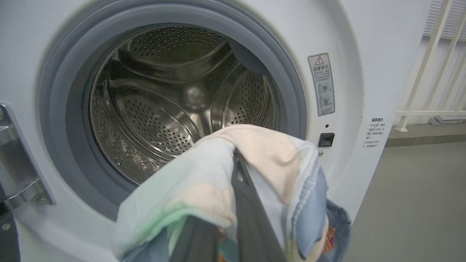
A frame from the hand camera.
Which has the larger depth value, the label located at (319, 62) or the washing machine?
the washing machine

I need the length of the label located at (319, 62). Round it.
8 cm

Now find how far the washing machine located at (131, 75) is from the label located at (319, 62). Round it.
50 cm

